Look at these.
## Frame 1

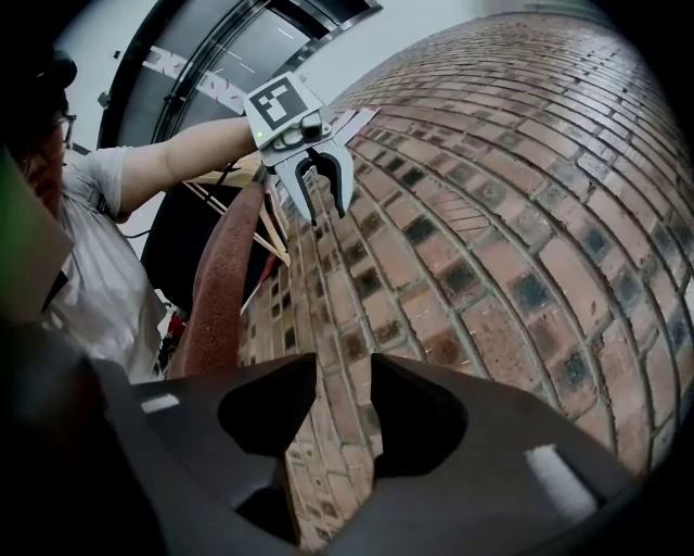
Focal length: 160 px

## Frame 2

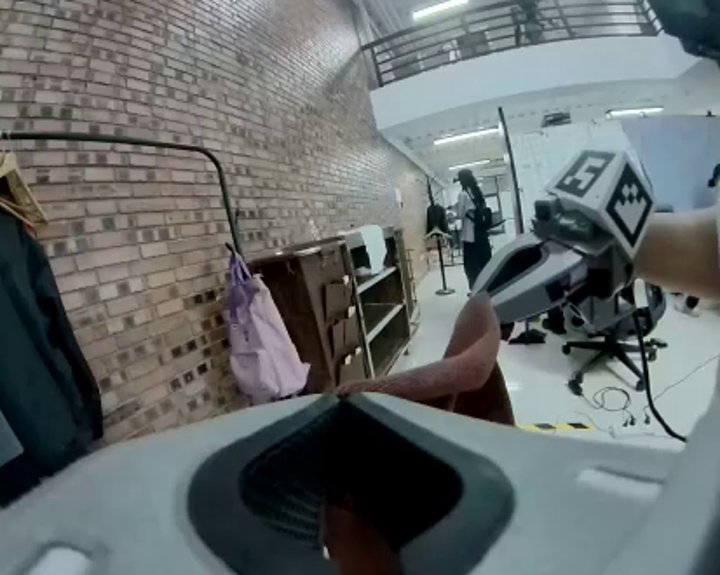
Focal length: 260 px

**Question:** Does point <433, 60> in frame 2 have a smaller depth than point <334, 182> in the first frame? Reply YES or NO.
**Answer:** NO

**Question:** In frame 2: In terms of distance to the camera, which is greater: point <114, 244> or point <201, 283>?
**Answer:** point <201, 283>

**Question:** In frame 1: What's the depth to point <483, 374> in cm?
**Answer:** ~13.5cm

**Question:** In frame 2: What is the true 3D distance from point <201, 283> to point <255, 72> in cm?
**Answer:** ~145.5cm

